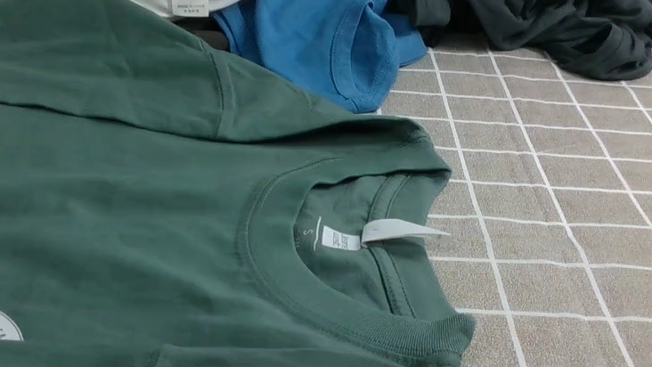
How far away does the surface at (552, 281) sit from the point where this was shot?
about 15.3 inches
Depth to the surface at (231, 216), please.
about 16.3 inches
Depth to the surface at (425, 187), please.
about 17.7 inches
